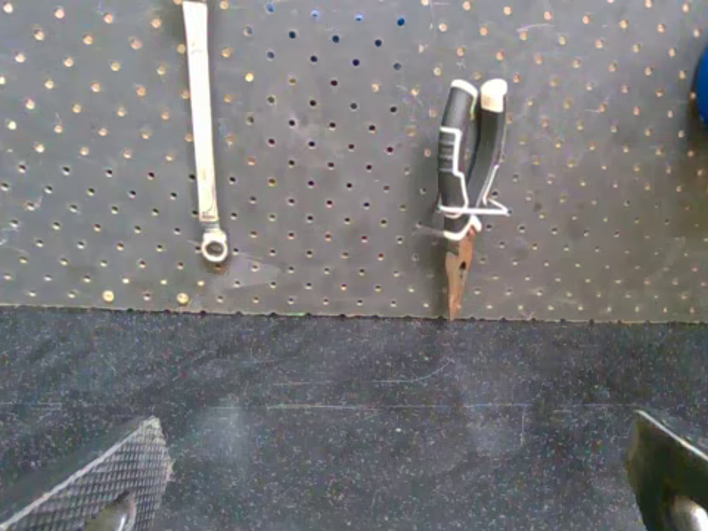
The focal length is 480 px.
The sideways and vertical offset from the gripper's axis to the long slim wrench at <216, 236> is 13.3 cm left and 5.5 cm down.
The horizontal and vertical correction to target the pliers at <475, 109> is 4.2 cm right and 2.7 cm up.
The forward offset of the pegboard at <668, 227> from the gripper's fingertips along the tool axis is 28.3 cm.
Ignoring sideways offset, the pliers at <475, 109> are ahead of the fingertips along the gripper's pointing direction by 25.6 cm.
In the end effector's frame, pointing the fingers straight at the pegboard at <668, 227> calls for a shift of 19.9 cm right and 6.3 cm down.
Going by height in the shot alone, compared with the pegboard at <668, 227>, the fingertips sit lower.
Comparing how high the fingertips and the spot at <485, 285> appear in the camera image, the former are lower.
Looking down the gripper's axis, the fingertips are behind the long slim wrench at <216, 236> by 22.6 cm.
